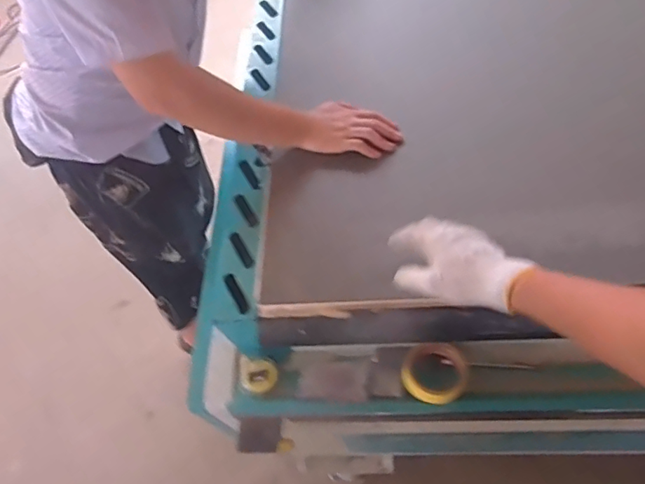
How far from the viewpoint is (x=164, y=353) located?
5.493ft

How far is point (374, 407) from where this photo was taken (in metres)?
0.785

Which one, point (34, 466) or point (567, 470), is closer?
point (567, 470)

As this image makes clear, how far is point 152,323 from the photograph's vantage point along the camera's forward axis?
1.748m

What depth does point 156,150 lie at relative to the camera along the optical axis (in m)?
1.040

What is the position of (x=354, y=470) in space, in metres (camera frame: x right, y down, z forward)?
(0.086, 0.614, 1.355)

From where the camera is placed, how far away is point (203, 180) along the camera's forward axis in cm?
128.8

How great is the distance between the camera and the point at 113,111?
93.0 cm

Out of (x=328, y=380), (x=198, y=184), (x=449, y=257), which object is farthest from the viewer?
(x=198, y=184)

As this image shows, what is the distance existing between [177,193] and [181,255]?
146mm

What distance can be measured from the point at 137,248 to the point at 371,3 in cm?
73.1

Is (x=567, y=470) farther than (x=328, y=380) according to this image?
Yes

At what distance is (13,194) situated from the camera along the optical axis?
194.1 cm

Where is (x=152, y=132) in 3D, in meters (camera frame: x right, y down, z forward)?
(-0.345, -0.221, 1.023)

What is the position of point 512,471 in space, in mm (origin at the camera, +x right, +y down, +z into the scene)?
(477, 576, 1267)

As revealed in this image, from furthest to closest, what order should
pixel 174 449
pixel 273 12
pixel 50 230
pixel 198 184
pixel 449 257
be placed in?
1. pixel 50 230
2. pixel 174 449
3. pixel 198 184
4. pixel 273 12
5. pixel 449 257

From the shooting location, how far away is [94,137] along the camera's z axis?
3.004 feet

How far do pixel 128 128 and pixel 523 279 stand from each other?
0.776 meters

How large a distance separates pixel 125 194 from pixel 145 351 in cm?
88.6

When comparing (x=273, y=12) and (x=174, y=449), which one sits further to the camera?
(x=174, y=449)

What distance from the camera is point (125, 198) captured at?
3.301 ft

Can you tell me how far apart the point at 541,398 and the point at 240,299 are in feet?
1.635

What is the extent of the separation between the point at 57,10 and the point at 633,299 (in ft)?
2.464
